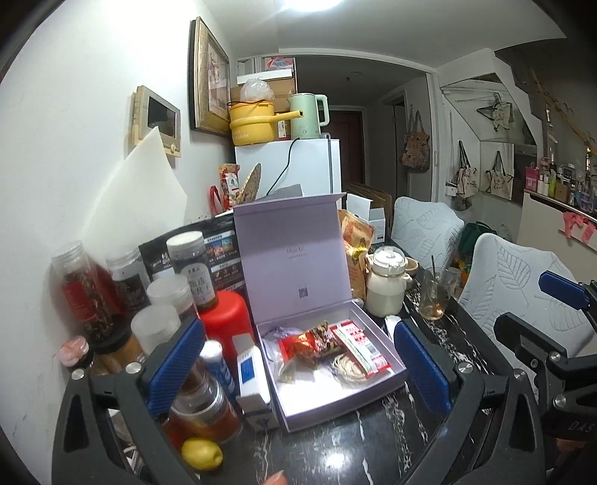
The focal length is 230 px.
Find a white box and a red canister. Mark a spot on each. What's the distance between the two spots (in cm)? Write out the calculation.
White box: at (359, 206), depth ≈ 94.8 cm
Red canister: at (224, 320), depth ≈ 32.6 cm
Difference across the image ≈ 48.5 cm
Depth difference = 94.8 - 32.6 = 62.2 cm
Total distance = √(difference across the image² + depth difference²) = √(48.5² + 62.2²) = 78.9 cm
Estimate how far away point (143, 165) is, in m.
0.382
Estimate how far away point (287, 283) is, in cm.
46.1
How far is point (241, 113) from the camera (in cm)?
88.9
